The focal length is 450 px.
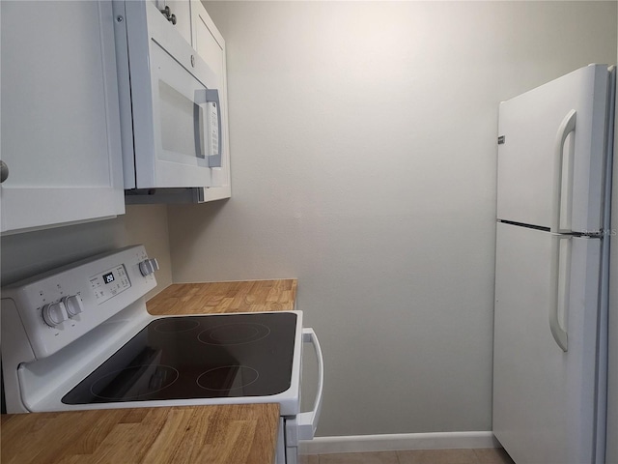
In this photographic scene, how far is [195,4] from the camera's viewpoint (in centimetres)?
166

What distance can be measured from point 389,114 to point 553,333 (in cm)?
122

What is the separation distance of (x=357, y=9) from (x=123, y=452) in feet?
6.87

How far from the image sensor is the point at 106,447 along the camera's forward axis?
0.88 meters

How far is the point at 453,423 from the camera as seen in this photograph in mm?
2420

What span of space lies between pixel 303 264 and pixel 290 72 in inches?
37.7

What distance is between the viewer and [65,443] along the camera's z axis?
0.89 metres

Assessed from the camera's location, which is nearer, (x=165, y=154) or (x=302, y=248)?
(x=165, y=154)

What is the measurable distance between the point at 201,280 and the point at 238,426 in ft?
4.85

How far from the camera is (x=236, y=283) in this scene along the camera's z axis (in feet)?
7.57

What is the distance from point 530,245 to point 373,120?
928 mm

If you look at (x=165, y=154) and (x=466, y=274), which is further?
(x=466, y=274)

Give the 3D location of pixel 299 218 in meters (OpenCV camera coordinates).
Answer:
(-0.05, -0.07, 2.31)

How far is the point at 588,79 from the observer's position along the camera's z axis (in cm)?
154

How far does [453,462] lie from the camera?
7.55 ft

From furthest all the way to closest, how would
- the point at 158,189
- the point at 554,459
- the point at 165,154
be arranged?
the point at 554,459 > the point at 158,189 > the point at 165,154

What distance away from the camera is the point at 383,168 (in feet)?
7.48

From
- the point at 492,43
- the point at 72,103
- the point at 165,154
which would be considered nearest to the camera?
the point at 72,103

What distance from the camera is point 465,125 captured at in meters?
2.25

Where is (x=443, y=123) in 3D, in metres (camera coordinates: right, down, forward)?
(0.67, -0.54, 2.25)

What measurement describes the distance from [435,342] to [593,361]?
841mm

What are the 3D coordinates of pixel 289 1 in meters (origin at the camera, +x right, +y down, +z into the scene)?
(-0.10, -1.11, 2.19)

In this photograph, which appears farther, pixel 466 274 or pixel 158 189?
pixel 466 274
